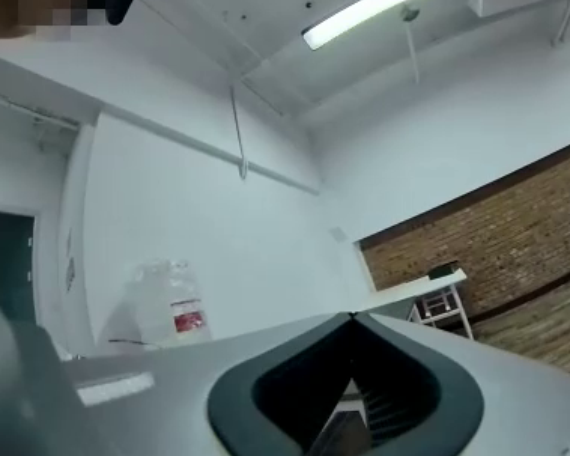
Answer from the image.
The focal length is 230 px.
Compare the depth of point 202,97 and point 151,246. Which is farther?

Point 202,97

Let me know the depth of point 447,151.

~1.90 metres

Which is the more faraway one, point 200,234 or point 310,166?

Point 310,166

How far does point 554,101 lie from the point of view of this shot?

~1.08 metres

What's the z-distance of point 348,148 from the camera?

~2.63 metres

